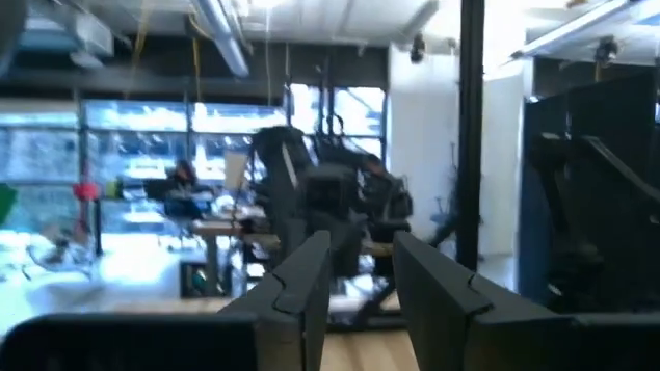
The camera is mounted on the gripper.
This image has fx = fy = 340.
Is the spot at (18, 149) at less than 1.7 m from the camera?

No.

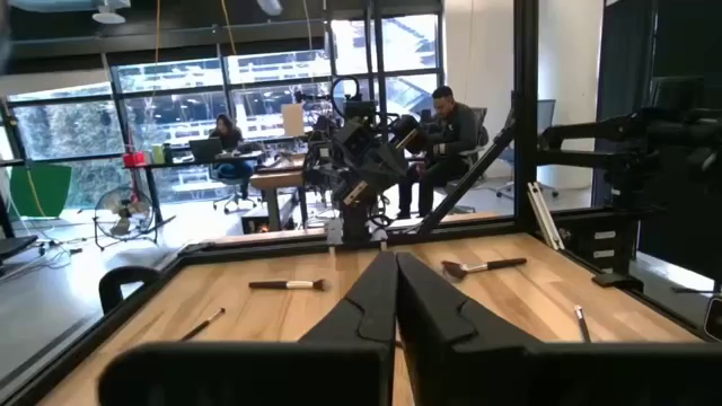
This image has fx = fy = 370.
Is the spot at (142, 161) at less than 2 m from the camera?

No.

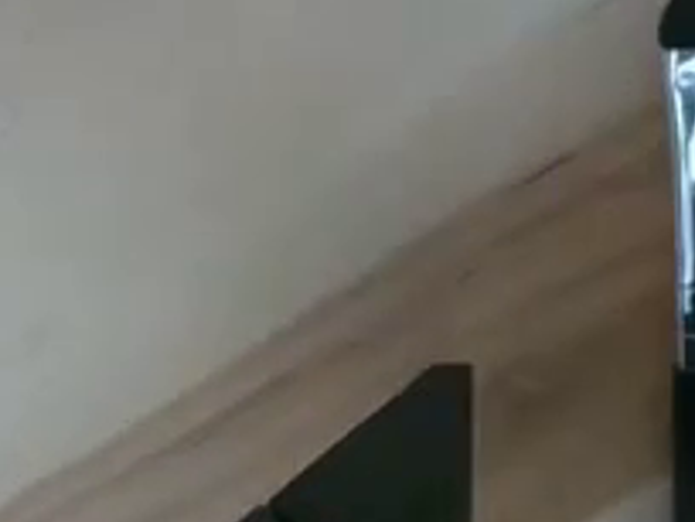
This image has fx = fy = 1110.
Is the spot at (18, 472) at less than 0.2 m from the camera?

Yes.

